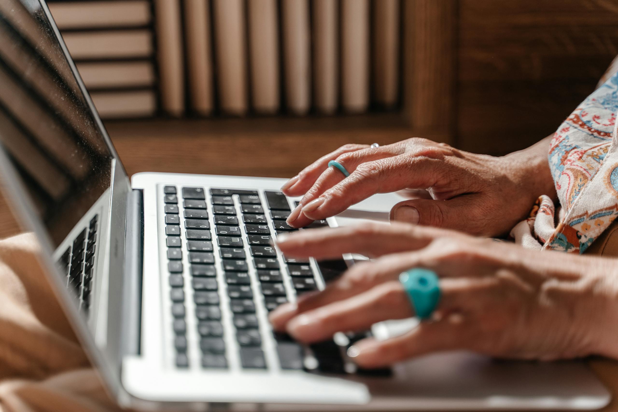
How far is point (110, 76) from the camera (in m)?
1.739
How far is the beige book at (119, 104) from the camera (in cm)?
176.7
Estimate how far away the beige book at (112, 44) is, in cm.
170.4
